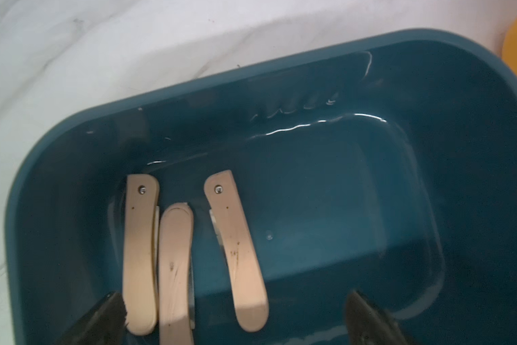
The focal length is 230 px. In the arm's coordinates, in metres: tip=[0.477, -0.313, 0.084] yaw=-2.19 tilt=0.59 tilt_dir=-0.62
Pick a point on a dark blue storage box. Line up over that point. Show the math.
Dark blue storage box: pixel (39, 165)
Going straight down, the gripper lands at: (229, 266)
Offset right in the picture ~ -0.088 m
Offset up in the picture ~ 0.054 m
Picture right, in the arm's axes = (cos(yaw), sin(yaw)) = (cos(-2.19), sin(-2.19)) = (-0.580, -0.814)
Picture up, in the arm's axes = (-sin(yaw), cos(yaw)) = (0.814, -0.580)
Move = offset right * picture right + offset up * picture up = -0.088 * (-0.580, -0.814) + 0.054 * (0.814, -0.580) = (0.095, 0.040) m
New position = tip + move = (0.477, -0.313) + (0.095, 0.040) = (0.572, -0.273) m
Length of the move = sqrt(0.095**2 + 0.040**2) = 0.103 m
Lined up before the move (within 0.02 m)? 0.103 >= 0.02, so no
